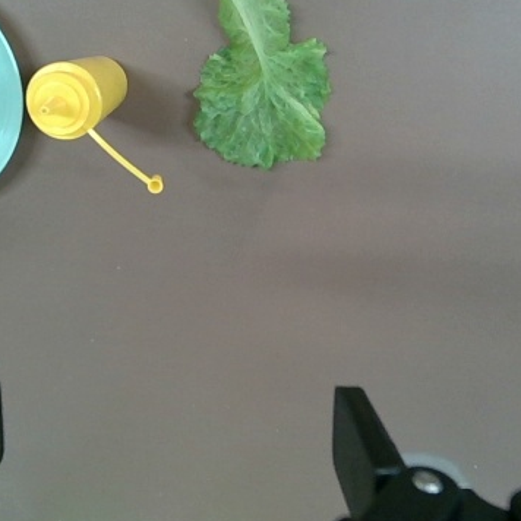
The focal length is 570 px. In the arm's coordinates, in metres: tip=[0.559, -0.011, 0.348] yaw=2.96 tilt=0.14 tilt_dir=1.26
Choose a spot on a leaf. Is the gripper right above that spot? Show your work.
Leaf: pixel (262, 91)
Going straight down, the gripper lands at: (200, 160)
Gap right in the image ~ 0.053 m
Gap up in the image ~ 0.063 m
Image right, in the arm's axes = (cos(yaw), sin(yaw)) = (cos(2.96), sin(2.96)) = (-0.984, 0.181)
Image up, in the arm's axes = (-sin(yaw), cos(yaw)) = (-0.181, -0.984)
Move = gap right * image right + gap up * image up = 0.053 * (-0.984, 0.181) + 0.063 * (-0.181, -0.984) = (-0.064, -0.052) m
Target = tip + move = (0.559, -0.011) + (-0.064, -0.052) = (0.495, -0.063) m
Distance to move = sqrt((-0.064)**2 + (-0.052)**2) = 0.082 m
Lined up (within 0.02 m)? 0.082 >= 0.02, so no
